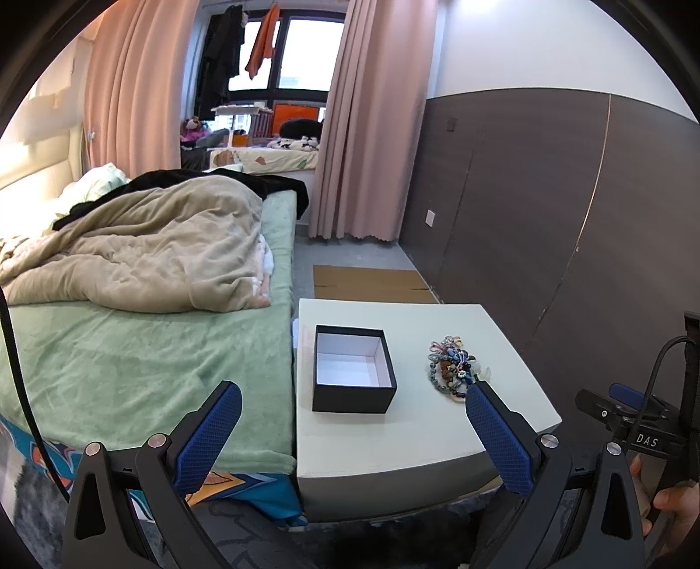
<question>Is the camera closer to the spot at pixel x=214, y=193 than to the spot at pixel x=359, y=493?</question>
<answer>no</answer>
<question>Find the depth of the spot at pixel x=218, y=97.</question>
<answer>147 cm</answer>
<question>How far from the camera would you say the spot at pixel x=149, y=352 is?</question>
<answer>35 cm</answer>
<question>Tell me if the spot at pixel x=337, y=281 is beyond 220 cm from the camera.</question>
<answer>no</answer>
<question>Under 300 cm from the camera, the spot at pixel x=442, y=279?</question>
<answer>yes</answer>
<question>How far is the spot at pixel x=442, y=279 from the spot at pixel x=149, y=352?</question>
<answer>139 cm</answer>
